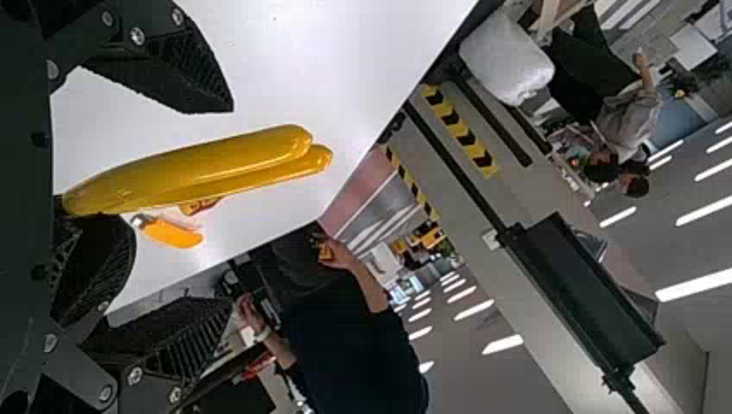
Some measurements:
What's the z-distance of the point at [394, 154] from the camera?
3.07 m
What's the z-distance of the point at [427, 135] from the camera?
1.90 m
What's the z-distance of the point at [225, 33] from the camera?
0.32 m
What's the z-distance of the point at [256, 88] from the camera?
0.41 m
What's the z-distance of the point at [59, 111] from the camera?
0.29 m
